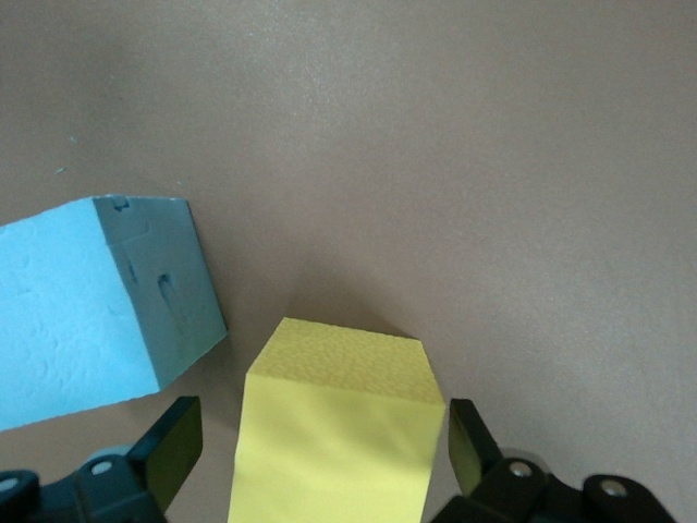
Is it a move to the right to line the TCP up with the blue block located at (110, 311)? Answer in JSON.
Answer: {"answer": false}
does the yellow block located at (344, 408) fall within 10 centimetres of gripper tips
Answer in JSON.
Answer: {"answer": true}
